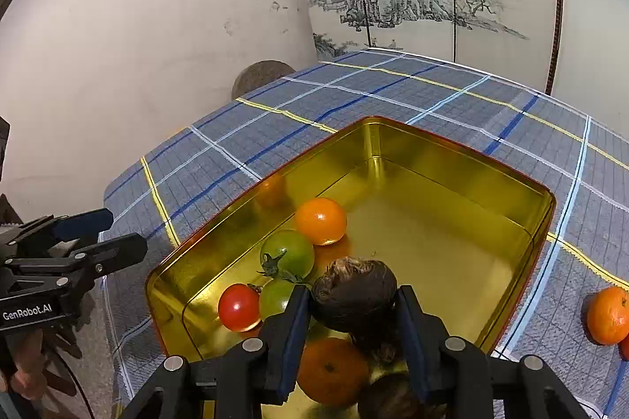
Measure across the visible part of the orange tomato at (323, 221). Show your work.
Real size ≈ 3.7 cm
Edges: (303, 203), (341, 238)
Apparent size = √((341 - 303)² + (238 - 203)²) = 52 px
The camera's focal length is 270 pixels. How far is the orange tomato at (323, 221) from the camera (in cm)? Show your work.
Depth = focal length · real size / apparent size = 270 · 3.7 / 52 = 19.2 cm
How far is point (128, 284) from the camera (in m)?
0.20
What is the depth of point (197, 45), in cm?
108.7
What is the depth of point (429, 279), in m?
0.17
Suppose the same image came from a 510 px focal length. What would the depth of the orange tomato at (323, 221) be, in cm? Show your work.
Depth = focal length · real size / apparent size = 510 · 3.7 / 52 = 36.3 cm
